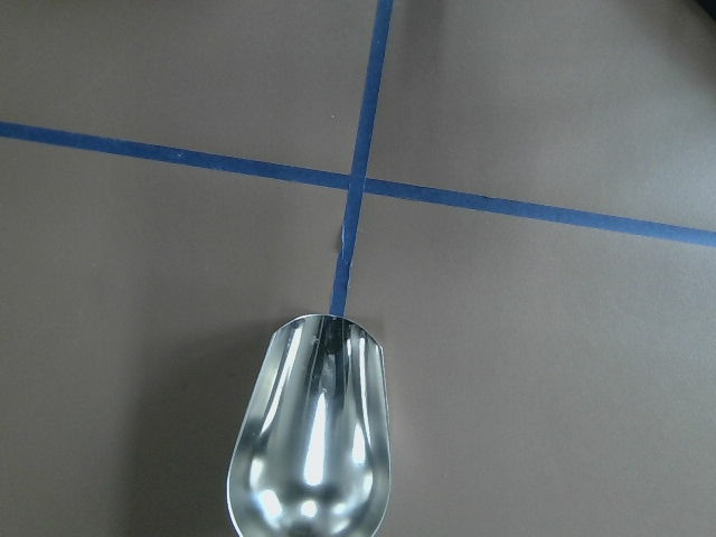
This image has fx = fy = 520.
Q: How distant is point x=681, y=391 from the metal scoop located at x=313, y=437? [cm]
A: Around 24.9 cm.
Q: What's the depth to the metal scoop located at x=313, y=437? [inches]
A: The metal scoop located at x=313, y=437 sits about 12.6 in away.
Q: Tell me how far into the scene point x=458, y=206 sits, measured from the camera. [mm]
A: About 344 mm from the camera.
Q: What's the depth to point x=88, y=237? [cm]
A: About 34.0 cm from the camera.
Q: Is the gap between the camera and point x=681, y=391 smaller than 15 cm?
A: Nope
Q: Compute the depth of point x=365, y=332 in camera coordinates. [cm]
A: Depth: 33.8 cm.
